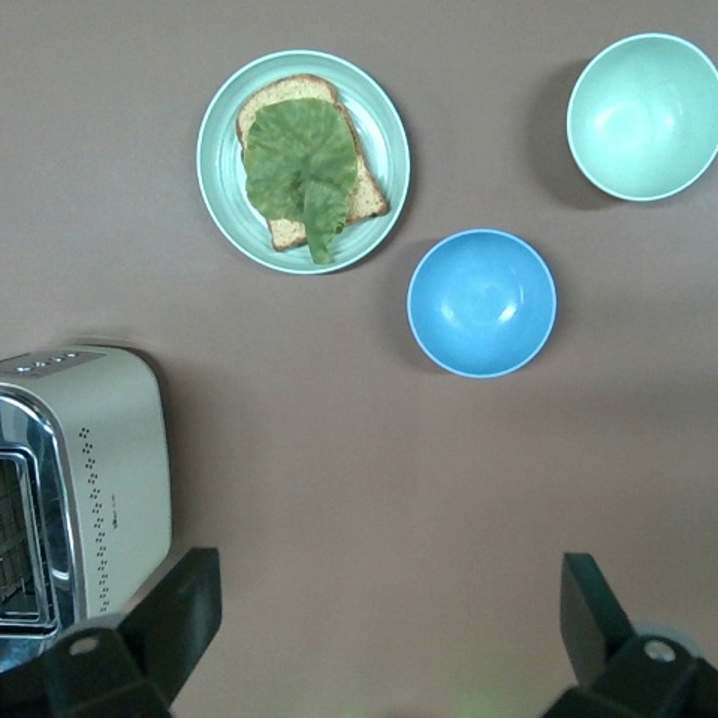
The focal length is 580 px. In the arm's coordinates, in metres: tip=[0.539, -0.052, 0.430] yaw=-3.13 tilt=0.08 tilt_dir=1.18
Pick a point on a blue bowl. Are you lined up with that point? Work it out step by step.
Blue bowl: at (480, 295)
Spot straight below the gripper: (432, 355)
Gap right in the picture ≈ 0.049 m
Gap up in the picture ≈ 0.061 m
Picture right, in the arm's axes = (cos(yaw), sin(yaw)) = (cos(-3.13), sin(-3.13)) = (-1.000, -0.012)
Picture up, in the arm's axes = (-sin(yaw), cos(yaw)) = (0.012, -1.000)
Move = gap right * picture right + gap up * picture up = 0.049 * (-1.000, -0.012) + 0.061 * (0.012, -1.000) = (-0.048, -0.062) m
New position = tip + move = (0.539, -0.052) + (-0.048, -0.062) = (0.491, -0.114) m
Length of the move = sqrt((-0.048)^2 + (-0.062)^2) = 0.078 m
Lined up (within 0.02 m)? 0.078 >= 0.02, so no
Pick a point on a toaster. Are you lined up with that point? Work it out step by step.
Toaster: at (56, 440)
Spot straight below the gripper: (432, 355)
Gap right in the picture ≈ -0.281 m
Gap up in the picture ≈ -0.036 m
Picture right, in the arm's axes = (cos(yaw), sin(yaw)) = (cos(-3.13), sin(-3.13)) = (-1.000, -0.012)
Picture up, in the arm's axes = (-sin(yaw), cos(yaw)) = (0.012, -1.000)
Move = gap right * picture right + gap up * picture up = -0.281 * (-1.000, -0.012) + (-0.036) * (0.012, -1.000) = (0.281, 0.039) m
New position = tip + move = (0.539, -0.052) + (0.281, 0.039) = (0.820, -0.013) m
Length of the move = sqrt(0.281^2 + 0.039^2) = 0.284 m
Lined up (within 0.02 m)? 0.284 >= 0.02, so no
